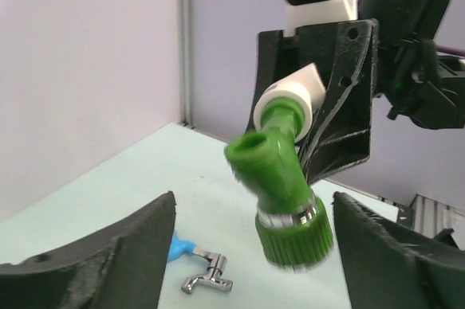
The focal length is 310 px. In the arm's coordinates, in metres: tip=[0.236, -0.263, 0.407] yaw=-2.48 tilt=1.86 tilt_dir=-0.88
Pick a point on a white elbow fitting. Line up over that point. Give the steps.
White elbow fitting: at (301, 87)
Where the gripper would land: (254, 198)
Offset right in the image: about 0.030 m
Offset up in the image: about 0.091 m
Image right, in the arm's axes = (cos(yaw), sin(yaw)) = (cos(-2.48), sin(-2.48)) = (-0.789, -0.614)
Image up, in the arm's axes = (-sin(yaw), cos(yaw)) = (0.614, -0.789)
Move = offset right * image right + offset up * image up = 0.030 * (-0.789, -0.614) + 0.091 * (0.614, -0.789) = (0.032, -0.090) m
Goal = tip + move = (0.236, -0.263) + (0.032, -0.090) = (0.268, -0.353) m
Distance to move = sqrt(0.032^2 + (-0.090)^2) = 0.096 m
Lined up before the move (within 0.02 m)? 0.096 >= 0.02, so no
